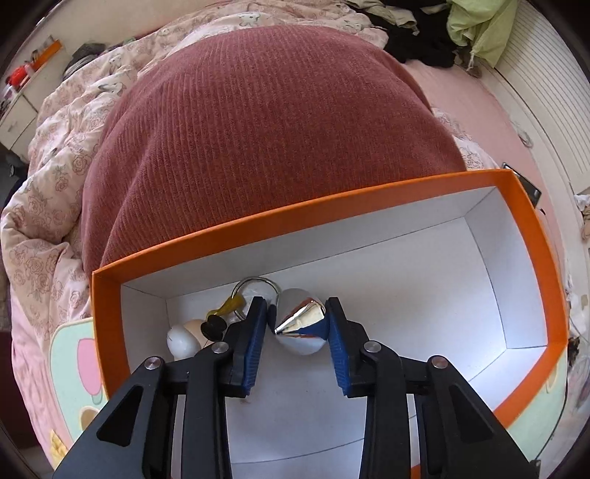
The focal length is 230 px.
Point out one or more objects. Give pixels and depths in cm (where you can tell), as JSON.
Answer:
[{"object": "orange box", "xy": [531, 258]}, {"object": "shiny silver-and-white trinket", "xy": [299, 324], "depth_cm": 10.0}, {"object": "metal key ring", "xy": [256, 286]}]

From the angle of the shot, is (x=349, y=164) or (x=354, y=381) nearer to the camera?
(x=354, y=381)

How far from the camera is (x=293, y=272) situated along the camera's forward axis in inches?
5.11

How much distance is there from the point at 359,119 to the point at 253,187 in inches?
2.49

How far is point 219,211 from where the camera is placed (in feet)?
0.321

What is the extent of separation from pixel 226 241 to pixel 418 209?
95 mm

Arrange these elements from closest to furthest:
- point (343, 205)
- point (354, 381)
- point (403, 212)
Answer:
1. point (354, 381)
2. point (343, 205)
3. point (403, 212)

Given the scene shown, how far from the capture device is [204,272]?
10.4 cm

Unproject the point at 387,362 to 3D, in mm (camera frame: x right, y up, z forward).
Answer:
(32, -39, 65)

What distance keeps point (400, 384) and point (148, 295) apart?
126 millimetres

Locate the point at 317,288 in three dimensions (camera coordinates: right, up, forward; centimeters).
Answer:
(1.4, -2.3, 12.7)

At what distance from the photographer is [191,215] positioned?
9.7 cm

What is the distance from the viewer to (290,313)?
0.105 m

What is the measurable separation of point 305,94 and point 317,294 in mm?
106

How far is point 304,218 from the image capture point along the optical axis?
3.34 inches

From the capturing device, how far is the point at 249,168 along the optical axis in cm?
9.5

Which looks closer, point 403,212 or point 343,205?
point 343,205

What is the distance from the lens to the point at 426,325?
12.1cm
